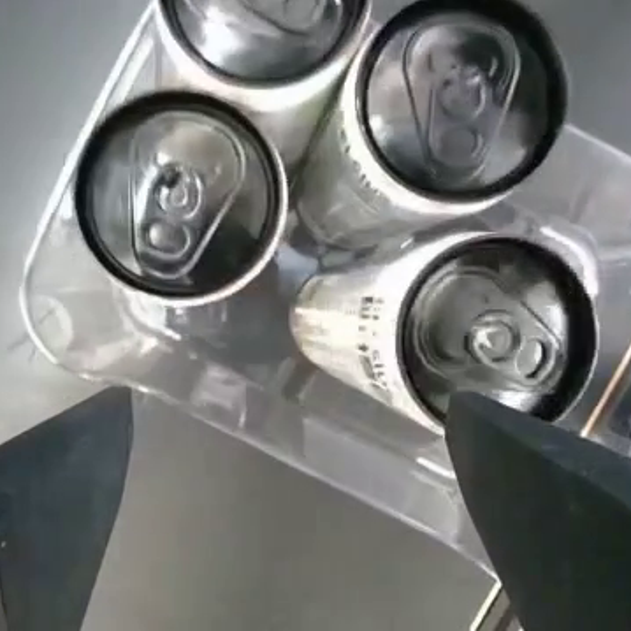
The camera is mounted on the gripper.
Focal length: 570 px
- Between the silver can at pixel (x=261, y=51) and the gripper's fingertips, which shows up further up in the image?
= the silver can at pixel (x=261, y=51)
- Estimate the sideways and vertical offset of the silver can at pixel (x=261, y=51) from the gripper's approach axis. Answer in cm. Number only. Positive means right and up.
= -0.4, 7.0
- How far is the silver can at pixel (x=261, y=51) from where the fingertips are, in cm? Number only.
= 9.4
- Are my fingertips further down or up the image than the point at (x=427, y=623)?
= up
